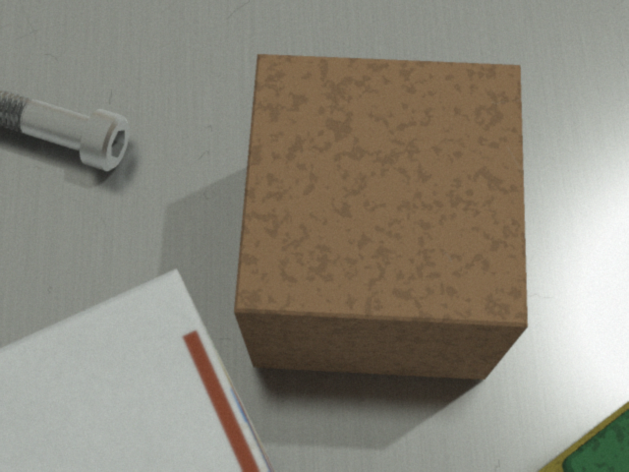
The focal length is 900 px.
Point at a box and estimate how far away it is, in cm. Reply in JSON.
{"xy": [383, 216], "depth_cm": 22.1}
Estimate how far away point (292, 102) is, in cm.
23.3
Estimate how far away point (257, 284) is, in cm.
21.5
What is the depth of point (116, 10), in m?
0.318
